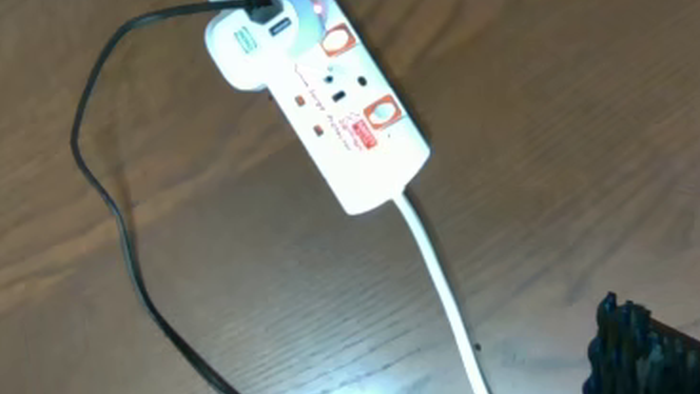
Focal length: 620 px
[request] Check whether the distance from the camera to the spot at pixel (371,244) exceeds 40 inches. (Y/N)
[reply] N
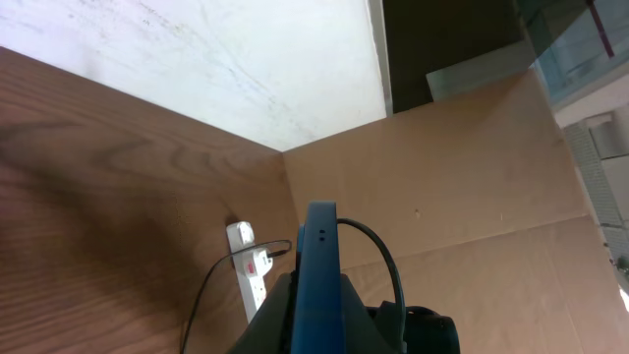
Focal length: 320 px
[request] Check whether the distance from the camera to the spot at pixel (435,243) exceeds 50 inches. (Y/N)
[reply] N
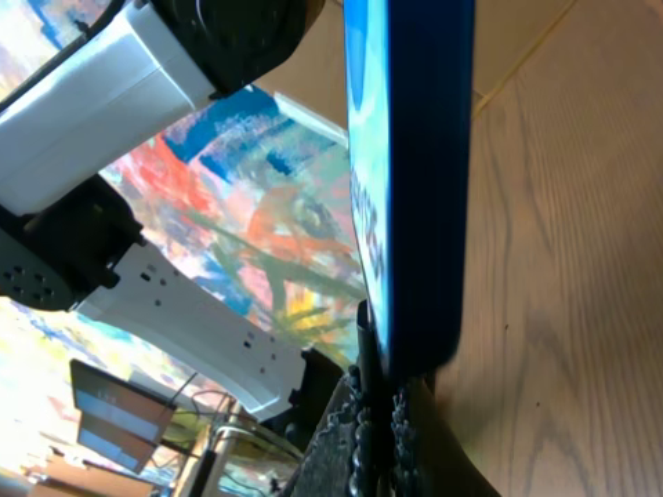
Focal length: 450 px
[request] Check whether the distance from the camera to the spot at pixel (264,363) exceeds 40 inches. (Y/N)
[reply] N
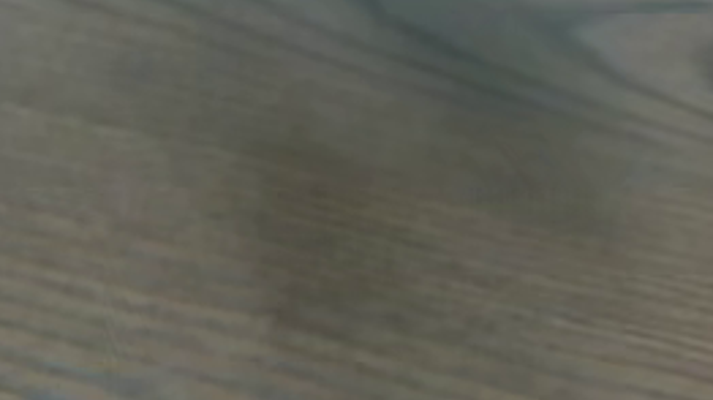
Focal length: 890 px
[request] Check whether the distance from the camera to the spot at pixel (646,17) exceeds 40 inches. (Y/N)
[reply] N
